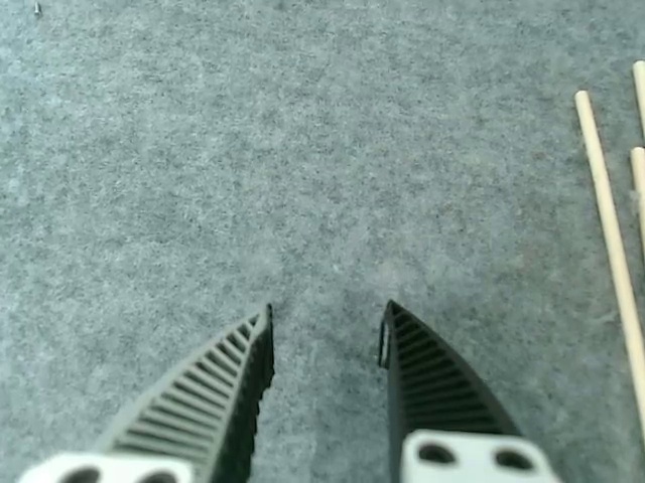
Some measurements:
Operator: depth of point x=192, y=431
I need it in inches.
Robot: 3.3 inches.
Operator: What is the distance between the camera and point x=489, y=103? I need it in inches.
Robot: Point x=489, y=103 sits about 8.6 inches away.
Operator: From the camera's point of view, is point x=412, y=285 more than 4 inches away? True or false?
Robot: true
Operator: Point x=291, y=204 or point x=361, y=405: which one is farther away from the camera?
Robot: Point x=291, y=204 is the more distant one.
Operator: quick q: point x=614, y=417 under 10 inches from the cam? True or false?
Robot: true
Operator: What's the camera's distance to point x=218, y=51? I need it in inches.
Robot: Looks like 9.1 inches.
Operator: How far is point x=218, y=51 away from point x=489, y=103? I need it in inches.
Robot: Somewhere around 5.4 inches.
